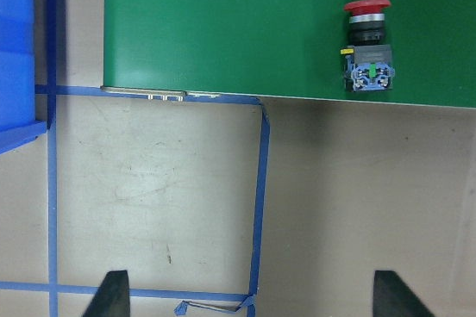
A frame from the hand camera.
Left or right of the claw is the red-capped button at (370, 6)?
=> Right
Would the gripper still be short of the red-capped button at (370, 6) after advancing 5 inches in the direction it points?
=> Yes
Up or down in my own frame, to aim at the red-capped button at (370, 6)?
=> Up
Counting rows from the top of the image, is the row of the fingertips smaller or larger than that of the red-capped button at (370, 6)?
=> Larger
